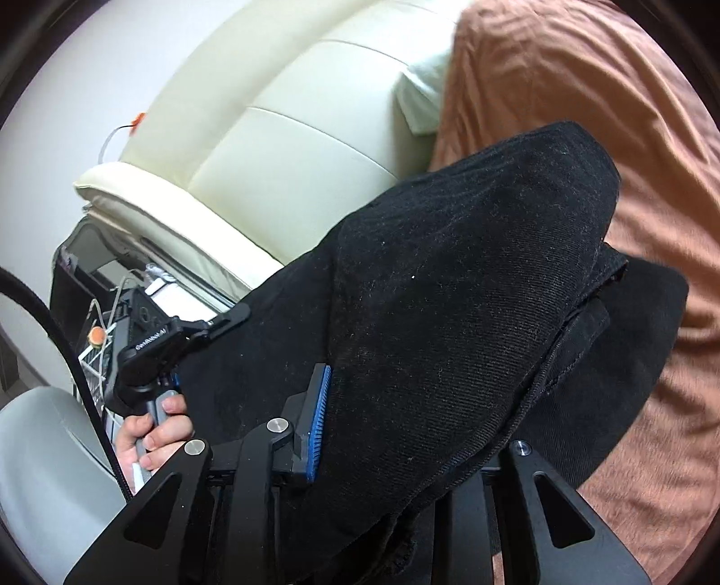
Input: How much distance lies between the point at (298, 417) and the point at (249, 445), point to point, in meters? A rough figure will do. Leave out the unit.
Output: 0.02
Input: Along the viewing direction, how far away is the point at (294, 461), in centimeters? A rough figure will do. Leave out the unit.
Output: 8
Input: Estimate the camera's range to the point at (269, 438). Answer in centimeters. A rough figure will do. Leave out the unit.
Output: 8
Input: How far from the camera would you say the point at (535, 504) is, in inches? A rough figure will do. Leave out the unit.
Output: 2
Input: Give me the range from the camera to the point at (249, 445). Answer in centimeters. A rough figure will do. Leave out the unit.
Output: 7
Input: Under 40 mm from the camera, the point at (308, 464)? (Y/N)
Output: N
